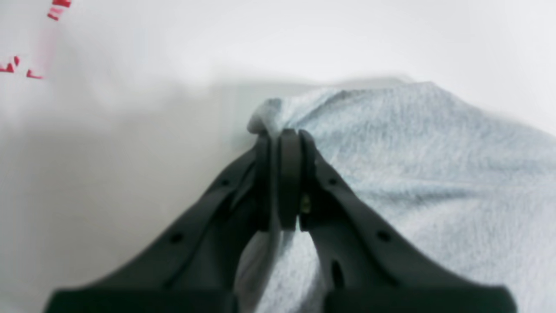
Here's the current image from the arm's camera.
In the actual world, the grey T-shirt at (399, 135) is how far from pixel (200, 231)?
Answer:
Approximately 5.0 inches.
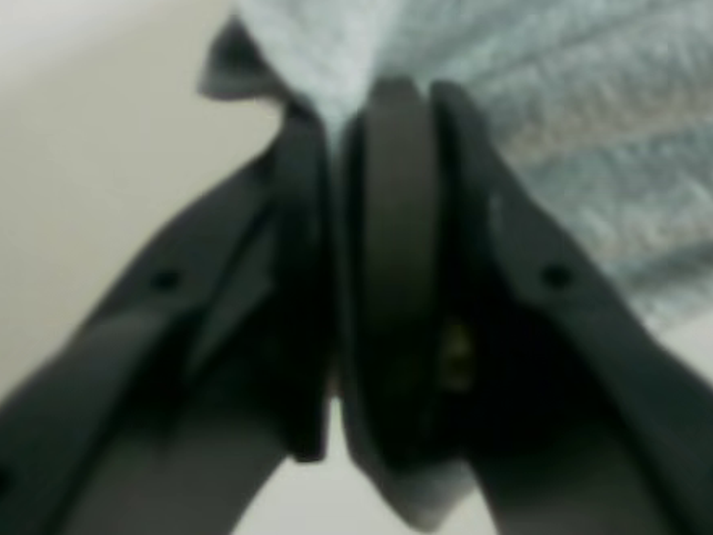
In the actual world, pixel (78, 89) is how far from pixel (23, 29)?
Answer:
Approximately 1.0 inches.
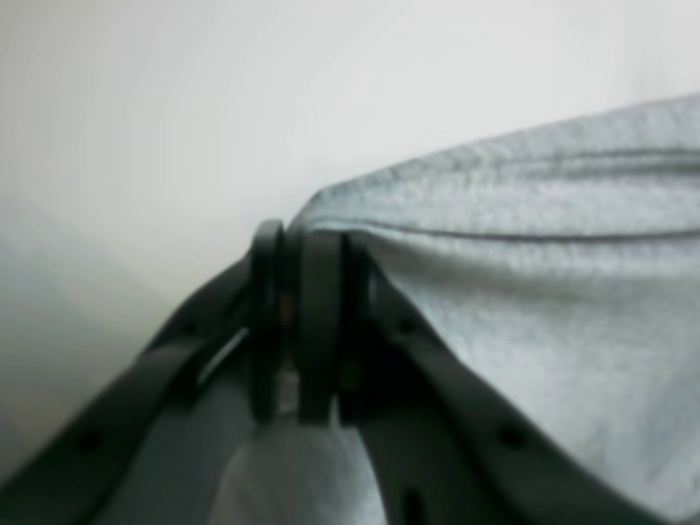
In the actual world, pixel (104, 477) is how far from pixel (103, 444)?
Answer:
Approximately 0.2 inches.
